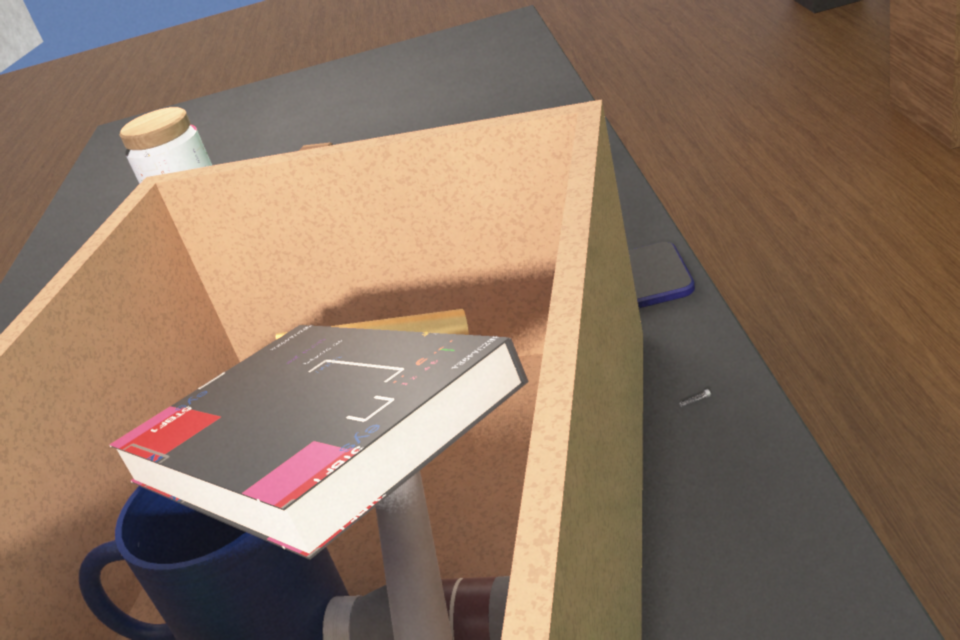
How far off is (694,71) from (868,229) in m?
1.012

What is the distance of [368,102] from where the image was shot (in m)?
1.156

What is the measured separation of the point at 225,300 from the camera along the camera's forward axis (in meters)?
0.656

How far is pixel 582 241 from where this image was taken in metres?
0.421

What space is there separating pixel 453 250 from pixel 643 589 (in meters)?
0.244

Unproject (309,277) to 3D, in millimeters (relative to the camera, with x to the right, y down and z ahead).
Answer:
(-114, -28, 635)

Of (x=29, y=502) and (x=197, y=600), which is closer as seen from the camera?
(x=197, y=600)

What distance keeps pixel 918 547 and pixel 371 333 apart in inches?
40.41

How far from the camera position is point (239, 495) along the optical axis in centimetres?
35.4

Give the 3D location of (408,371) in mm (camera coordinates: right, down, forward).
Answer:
(-30, 21, 394)

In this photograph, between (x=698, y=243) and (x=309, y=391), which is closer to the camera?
(x=309, y=391)

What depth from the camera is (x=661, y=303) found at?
66.6cm

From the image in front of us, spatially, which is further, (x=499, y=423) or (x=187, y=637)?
(x=499, y=423)

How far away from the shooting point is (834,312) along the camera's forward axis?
1.659 meters

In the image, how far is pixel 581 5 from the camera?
344.6 centimetres

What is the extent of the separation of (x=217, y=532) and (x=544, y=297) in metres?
0.250

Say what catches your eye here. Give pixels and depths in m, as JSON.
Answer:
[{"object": "mug", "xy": [212, 585], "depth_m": 0.411}]

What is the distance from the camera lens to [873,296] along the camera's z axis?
1670mm
